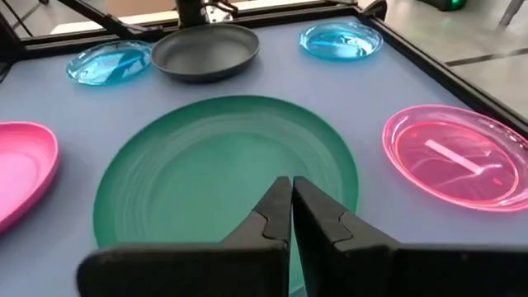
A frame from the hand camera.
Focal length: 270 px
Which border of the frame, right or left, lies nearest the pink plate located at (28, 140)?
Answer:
left
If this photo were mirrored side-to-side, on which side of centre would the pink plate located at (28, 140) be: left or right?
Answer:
right
